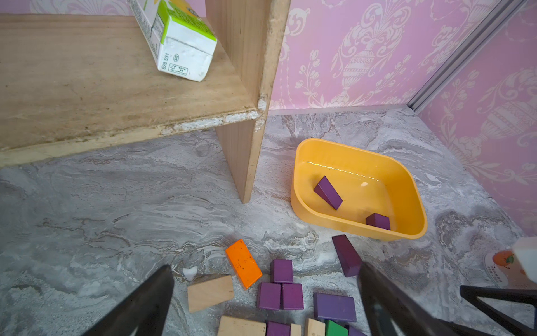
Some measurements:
Measure the width of the purple bar at pixel [280, 265] from the image. -> 1.3 inches
How far is the purple bar at pixel [280, 265] to the purple brick at pixel [325, 190]? -> 6.6 inches
In terms of depth, which comes first from the camera: the orange block or the purple brick at pixel [325, 190]? -> The orange block
